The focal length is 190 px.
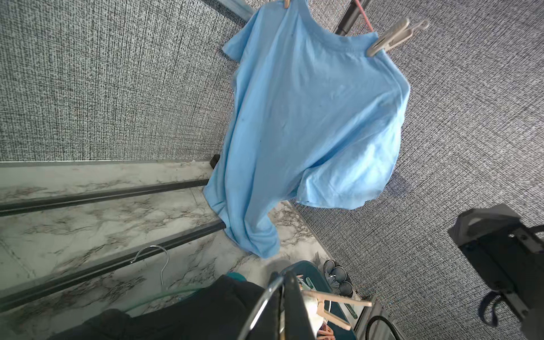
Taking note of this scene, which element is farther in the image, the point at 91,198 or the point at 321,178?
the point at 91,198

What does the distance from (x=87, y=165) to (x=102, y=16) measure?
0.312 meters

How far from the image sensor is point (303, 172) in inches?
14.20

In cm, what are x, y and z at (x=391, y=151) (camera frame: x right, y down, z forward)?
(17.6, -3.2, 29.4)

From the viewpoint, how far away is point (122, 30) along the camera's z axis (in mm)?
391

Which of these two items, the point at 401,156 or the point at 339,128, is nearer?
the point at 339,128

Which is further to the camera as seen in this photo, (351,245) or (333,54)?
(351,245)

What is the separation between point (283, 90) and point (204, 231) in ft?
1.220

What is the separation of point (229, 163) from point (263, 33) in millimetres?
308

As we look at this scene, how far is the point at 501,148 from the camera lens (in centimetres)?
49.2

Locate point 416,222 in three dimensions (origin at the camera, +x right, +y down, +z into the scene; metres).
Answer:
(0.452, 0.149, 0.620)

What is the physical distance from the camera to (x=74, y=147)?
46.6 centimetres

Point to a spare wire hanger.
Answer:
[167,255]

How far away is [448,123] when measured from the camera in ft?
1.813

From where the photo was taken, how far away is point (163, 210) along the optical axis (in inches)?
19.42

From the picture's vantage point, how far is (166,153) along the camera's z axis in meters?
0.631

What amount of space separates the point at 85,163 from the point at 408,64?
3.109 ft

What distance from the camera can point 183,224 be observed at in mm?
498
